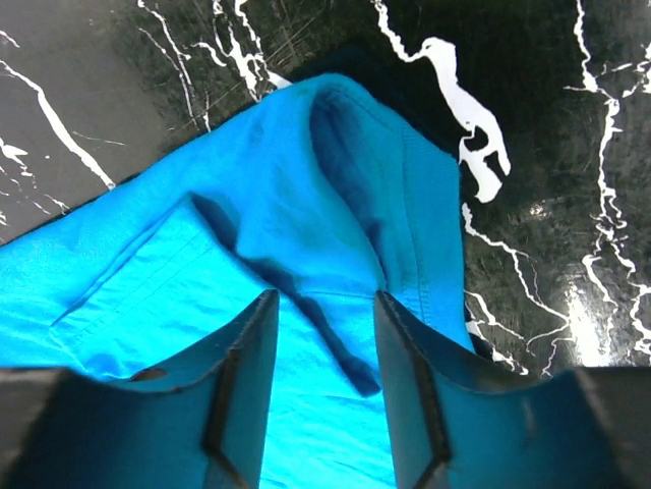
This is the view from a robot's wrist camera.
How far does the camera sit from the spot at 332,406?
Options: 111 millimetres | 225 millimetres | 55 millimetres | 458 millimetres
225 millimetres
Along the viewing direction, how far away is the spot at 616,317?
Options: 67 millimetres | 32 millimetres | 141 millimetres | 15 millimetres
141 millimetres
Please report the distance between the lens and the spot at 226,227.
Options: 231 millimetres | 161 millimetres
161 millimetres
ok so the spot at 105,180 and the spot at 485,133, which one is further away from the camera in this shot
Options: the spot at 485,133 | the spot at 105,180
the spot at 105,180
